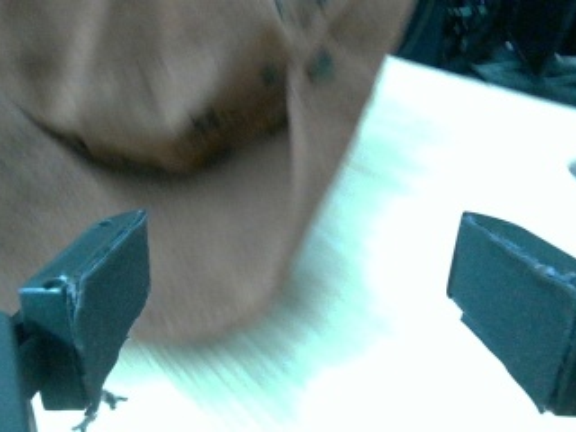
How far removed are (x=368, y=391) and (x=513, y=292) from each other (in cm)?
13.8

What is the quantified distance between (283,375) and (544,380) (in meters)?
0.149

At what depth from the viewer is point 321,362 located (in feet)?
0.682

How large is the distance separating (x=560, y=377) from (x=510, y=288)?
1.7cm

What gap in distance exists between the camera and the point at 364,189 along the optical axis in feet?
1.018

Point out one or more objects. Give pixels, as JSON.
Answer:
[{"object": "hat", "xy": [103, 135]}]

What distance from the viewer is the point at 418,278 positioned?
0.810 ft

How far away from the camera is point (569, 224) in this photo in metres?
0.276

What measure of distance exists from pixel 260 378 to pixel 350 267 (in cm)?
9.1

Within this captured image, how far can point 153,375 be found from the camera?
203 mm

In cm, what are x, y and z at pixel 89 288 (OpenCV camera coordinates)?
(-3.5, 1.3, 6.6)

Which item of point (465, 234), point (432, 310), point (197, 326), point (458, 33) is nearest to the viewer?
point (465, 234)

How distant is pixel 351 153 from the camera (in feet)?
1.143

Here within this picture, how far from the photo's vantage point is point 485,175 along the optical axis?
31.8 cm

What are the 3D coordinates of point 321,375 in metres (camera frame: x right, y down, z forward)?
(0.017, 0.082, 0.203)

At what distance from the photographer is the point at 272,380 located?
201mm

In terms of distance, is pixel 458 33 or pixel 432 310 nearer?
pixel 432 310

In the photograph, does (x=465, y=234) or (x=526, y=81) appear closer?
(x=465, y=234)
